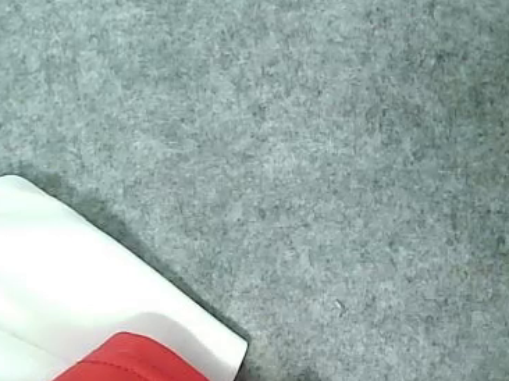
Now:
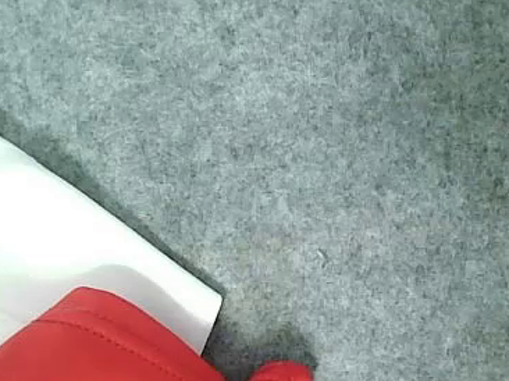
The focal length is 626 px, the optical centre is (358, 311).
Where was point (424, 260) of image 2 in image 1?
[434, 311]
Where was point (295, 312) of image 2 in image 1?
[314, 357]
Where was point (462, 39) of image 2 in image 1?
[466, 115]
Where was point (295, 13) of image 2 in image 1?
[319, 93]
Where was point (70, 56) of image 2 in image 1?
[120, 129]
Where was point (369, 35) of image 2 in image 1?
[384, 112]
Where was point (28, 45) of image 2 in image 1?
[84, 119]
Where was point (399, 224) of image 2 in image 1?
[411, 278]
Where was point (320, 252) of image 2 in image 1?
[338, 302]
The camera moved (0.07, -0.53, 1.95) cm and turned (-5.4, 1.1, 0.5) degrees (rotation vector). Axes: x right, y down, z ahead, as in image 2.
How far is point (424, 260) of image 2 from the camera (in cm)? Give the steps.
In image 1: (434, 311)
Lens distortion: small
With the camera's turn undone = (434, 311) rotated by (5.4, -1.1, -0.5) degrees = (422, 251)
Disparity in y = 251 − 260 = -9 px, too small to triangulate
Depth by eye ≈ 22.8 cm
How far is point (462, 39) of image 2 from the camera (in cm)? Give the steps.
In image 1: (466, 115)
Lens distortion: small
With the camera's turn undone = (466, 115) rotated by (5.4, -1.1, -0.5) degrees = (455, 48)
Disparity in y = 48 − 39 = 9 px, too small to triangulate
Depth by eye ≈ 21.1 cm
